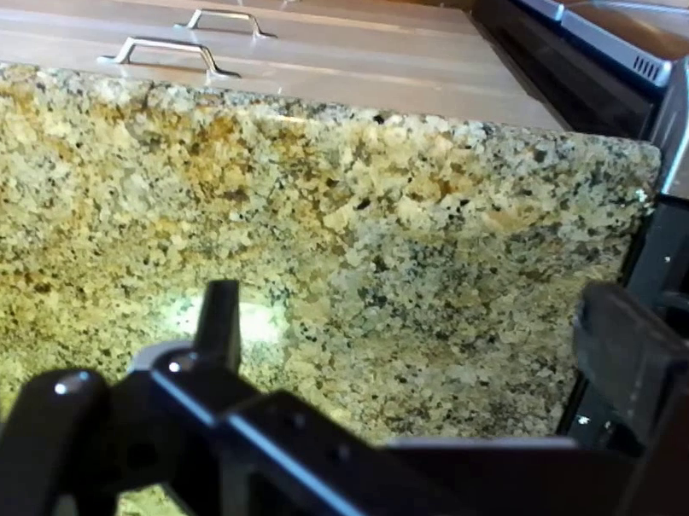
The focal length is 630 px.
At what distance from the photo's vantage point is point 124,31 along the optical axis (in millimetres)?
644

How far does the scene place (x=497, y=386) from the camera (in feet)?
1.854

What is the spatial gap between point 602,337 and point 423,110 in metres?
0.378

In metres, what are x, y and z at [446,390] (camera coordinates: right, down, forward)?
(0.091, 0.118, 0.570)

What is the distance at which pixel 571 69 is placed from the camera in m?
0.679

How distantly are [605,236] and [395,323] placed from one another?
175mm

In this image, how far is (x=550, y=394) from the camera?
56.8 cm

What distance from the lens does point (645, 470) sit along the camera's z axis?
8.4 cm

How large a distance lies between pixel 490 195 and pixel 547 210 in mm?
44

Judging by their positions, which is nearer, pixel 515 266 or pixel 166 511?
pixel 515 266

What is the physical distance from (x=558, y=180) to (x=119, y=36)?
447mm

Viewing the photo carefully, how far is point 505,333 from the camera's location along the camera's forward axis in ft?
1.762

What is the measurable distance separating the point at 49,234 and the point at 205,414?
46.4cm

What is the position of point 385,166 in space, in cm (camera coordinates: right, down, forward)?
(3.0, -6.8, 46.6)

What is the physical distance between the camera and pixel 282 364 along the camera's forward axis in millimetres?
564

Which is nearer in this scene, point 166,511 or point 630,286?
point 630,286

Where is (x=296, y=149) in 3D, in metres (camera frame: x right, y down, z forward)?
(-0.036, -0.080, 0.460)

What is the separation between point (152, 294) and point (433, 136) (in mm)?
269

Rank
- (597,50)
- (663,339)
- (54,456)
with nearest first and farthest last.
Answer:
(54,456) < (663,339) < (597,50)

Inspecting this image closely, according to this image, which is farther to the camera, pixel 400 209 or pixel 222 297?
pixel 400 209

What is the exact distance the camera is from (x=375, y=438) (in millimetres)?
604

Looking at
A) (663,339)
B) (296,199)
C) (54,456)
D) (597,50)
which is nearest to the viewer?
(54,456)

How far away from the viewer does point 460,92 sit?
61.0 cm
